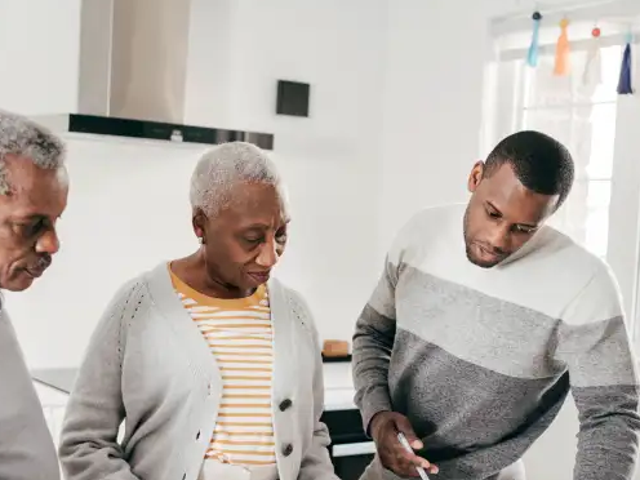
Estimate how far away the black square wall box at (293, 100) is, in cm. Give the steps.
Endpoints: (293, 80), (293, 116)
Real size ≈ 13.9 cm
Apparent size = 116 - 80 = 36 px
Focal length ≈ 1060 px
Depth = focal length · real size / apparent size = 1060 · 13.9 / 36 = 409.3 cm
